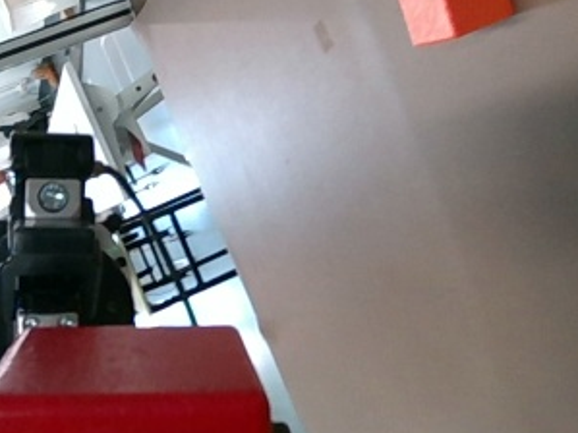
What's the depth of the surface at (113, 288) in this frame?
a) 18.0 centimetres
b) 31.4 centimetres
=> b)
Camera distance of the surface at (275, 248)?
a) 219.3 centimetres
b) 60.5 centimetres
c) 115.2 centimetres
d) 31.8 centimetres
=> c)
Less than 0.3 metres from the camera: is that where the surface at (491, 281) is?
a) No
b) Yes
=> a)
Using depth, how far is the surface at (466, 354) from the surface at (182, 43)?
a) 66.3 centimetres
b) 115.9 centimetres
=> a)
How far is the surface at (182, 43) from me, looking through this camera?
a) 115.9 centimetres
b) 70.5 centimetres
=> a)
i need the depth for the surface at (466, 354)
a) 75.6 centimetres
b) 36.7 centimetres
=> a)
